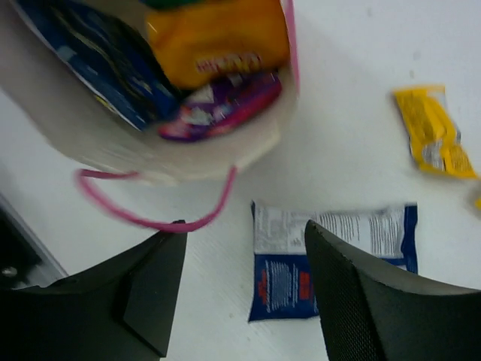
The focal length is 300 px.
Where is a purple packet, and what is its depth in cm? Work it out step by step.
Location: (222, 105)
Opposite edges: (170, 139), (275, 72)
Size in the image = sqrt((275 - 170)^2 + (139 - 72)^2) = 125 px
True size ≈ 12.5 cm
Distance = focal length * true size / size in the image = 300 * 12.5 / 125 = 30.0 cm
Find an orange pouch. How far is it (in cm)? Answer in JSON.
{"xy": [218, 41], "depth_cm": 26.5}
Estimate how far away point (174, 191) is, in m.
0.394
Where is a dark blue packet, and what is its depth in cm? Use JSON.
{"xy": [98, 60], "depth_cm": 25.8}
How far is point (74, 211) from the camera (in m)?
0.413
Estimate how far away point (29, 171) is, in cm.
44.0
